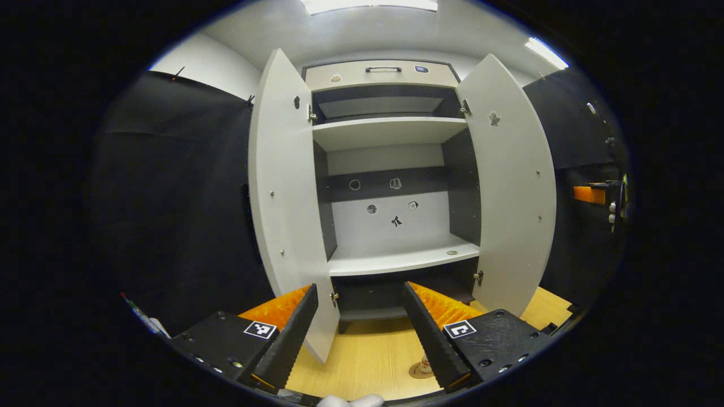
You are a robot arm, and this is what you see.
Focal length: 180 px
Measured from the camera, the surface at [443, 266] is 67.4 cm away.
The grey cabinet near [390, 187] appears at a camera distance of 67.8 cm.
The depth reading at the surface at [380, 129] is 49.0 cm.
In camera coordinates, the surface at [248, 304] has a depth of 71.2 cm.
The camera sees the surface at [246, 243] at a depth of 82.6 cm.
